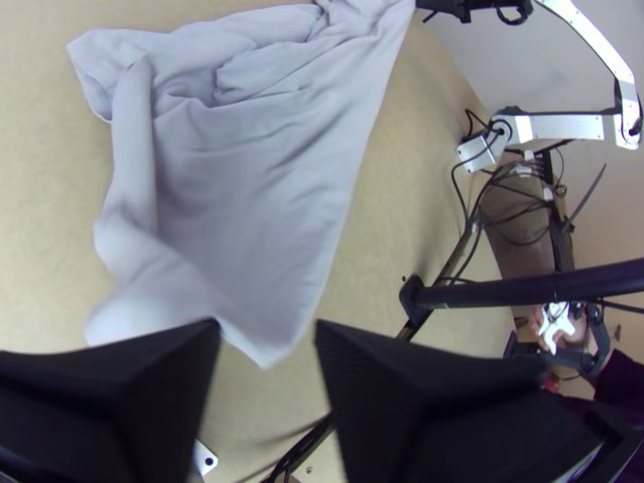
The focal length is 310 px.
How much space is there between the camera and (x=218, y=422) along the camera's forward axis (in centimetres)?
22.8

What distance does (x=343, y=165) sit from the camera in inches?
13.45

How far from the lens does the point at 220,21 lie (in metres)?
0.290

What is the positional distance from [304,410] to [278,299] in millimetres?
117

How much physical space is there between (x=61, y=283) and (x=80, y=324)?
0.037 m

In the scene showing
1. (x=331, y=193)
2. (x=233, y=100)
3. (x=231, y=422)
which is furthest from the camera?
(x=331, y=193)

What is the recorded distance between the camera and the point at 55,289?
172 mm

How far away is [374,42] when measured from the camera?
0.357m

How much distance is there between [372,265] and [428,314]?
0.377 feet

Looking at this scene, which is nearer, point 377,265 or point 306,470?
point 306,470

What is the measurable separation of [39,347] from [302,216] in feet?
0.897

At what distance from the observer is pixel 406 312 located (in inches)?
14.59

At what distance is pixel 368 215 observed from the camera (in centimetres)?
36.2

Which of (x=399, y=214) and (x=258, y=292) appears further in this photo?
(x=399, y=214)

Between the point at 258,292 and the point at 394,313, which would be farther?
the point at 394,313

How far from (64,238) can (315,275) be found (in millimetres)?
233

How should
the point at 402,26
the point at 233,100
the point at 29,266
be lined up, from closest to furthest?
the point at 29,266
the point at 233,100
the point at 402,26

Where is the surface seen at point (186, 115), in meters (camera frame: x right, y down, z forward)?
(-0.120, -0.117, 0.247)

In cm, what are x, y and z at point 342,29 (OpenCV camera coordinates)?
(4.1, -29.3, 35.8)

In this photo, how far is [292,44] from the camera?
0.311 metres

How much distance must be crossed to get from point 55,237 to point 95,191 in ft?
0.173

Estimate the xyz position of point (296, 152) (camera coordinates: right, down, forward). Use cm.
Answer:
(-2.5, -9.4, 31.7)

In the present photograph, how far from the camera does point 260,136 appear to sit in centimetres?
29.5
